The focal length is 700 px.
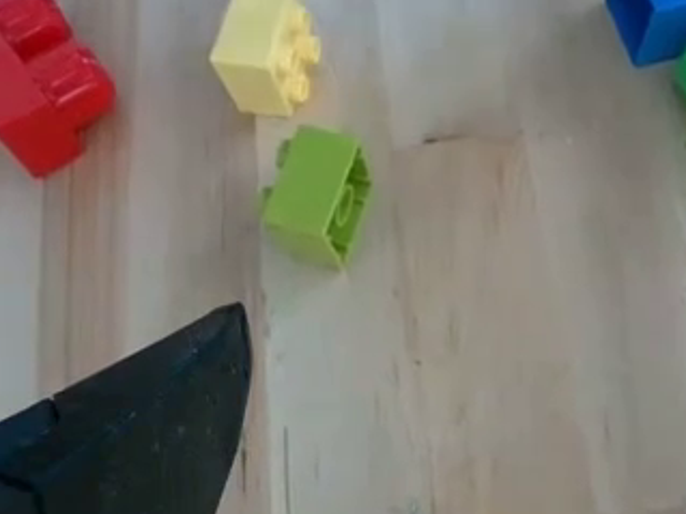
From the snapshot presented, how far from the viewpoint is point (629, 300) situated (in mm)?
205

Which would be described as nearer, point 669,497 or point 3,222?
point 669,497

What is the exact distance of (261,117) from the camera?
9.77 inches

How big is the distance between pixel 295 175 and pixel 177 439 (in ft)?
0.415

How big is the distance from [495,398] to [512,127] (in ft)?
0.296

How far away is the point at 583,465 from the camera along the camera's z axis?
19.3cm

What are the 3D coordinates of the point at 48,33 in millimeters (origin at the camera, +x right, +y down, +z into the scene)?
(-99, -76, 249)

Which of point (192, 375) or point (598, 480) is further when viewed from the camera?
point (598, 480)

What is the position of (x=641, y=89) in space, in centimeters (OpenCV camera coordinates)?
(10.3, -5.8, 22.7)

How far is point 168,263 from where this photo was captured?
236 millimetres

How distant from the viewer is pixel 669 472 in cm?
18.9

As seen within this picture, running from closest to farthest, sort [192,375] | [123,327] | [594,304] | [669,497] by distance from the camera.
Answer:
[192,375] → [669,497] → [594,304] → [123,327]

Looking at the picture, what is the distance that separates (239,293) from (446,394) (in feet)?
0.237

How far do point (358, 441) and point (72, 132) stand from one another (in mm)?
140

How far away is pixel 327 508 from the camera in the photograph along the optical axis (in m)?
0.203

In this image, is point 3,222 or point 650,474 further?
point 3,222

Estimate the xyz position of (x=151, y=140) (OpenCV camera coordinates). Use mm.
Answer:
(-65, -41, 253)

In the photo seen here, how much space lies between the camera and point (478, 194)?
0.225 meters

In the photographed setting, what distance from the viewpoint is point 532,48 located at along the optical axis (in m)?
0.239

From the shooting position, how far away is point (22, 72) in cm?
23.2

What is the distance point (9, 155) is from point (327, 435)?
0.493ft

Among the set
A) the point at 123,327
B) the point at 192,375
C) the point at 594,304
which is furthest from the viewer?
the point at 123,327

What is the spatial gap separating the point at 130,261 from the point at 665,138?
0.593ft
